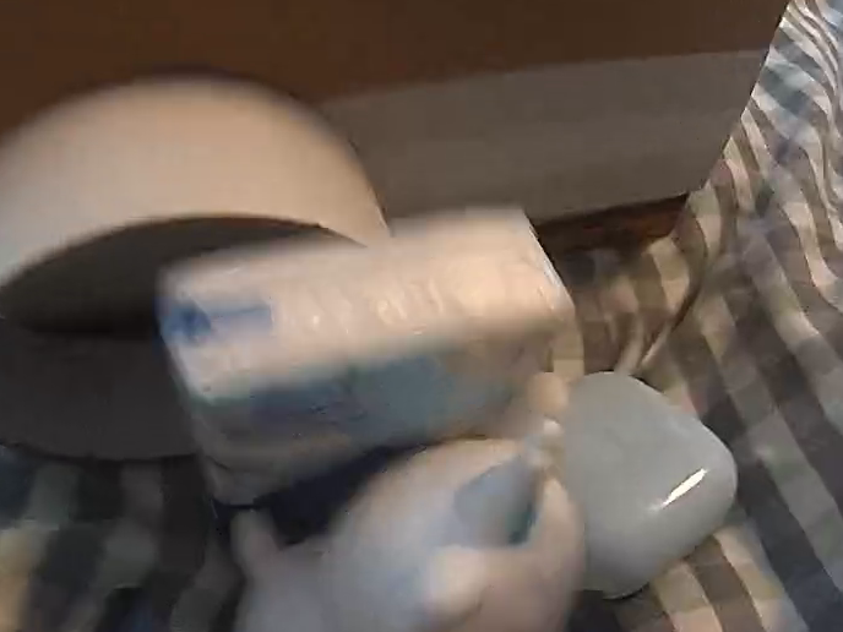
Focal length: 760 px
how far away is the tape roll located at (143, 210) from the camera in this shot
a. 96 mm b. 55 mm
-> a
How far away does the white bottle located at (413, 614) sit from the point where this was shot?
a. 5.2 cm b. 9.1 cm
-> b
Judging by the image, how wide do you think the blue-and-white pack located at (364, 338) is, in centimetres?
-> 3.0 cm
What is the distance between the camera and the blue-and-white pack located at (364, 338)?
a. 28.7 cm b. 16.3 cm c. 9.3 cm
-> c
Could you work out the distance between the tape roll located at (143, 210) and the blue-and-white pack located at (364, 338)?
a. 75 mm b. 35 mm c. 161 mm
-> b
